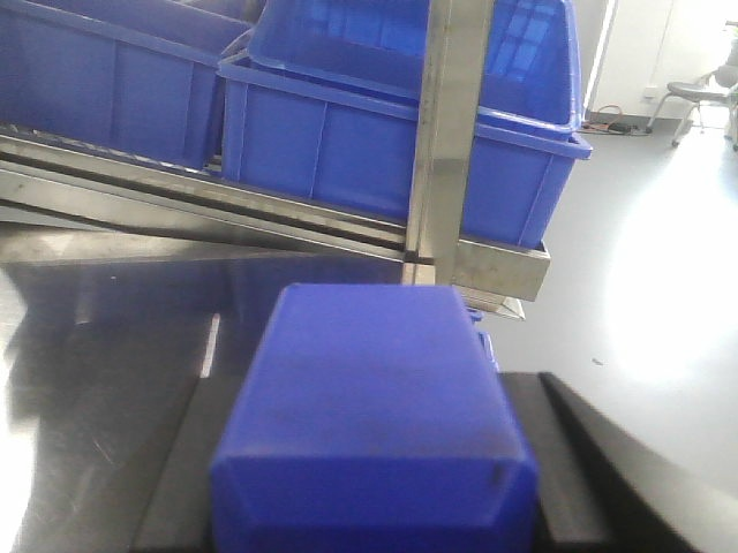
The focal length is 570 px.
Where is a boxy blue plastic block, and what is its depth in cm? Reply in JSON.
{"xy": [373, 438], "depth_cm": 7.3}
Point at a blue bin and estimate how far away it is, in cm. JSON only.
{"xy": [113, 74], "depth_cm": 75.9}
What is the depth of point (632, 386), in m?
1.755
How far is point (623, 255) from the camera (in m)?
2.623
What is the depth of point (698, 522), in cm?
6.4
